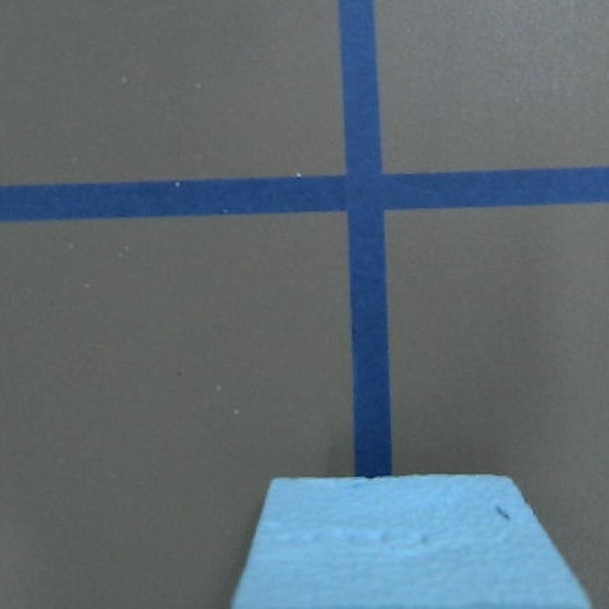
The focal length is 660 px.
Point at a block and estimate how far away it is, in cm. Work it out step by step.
Location: (411, 540)
Edge pixels: (253, 542), (550, 542)
Size in the image = 550 - 253 = 297 px
Real size ≈ 5.6 cm
Distance from the camera = focal length * real size / size in the image = 660 * 5.6 / 297 = 12.4 cm
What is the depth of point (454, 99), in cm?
18.3
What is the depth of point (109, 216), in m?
0.18
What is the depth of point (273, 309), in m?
0.18
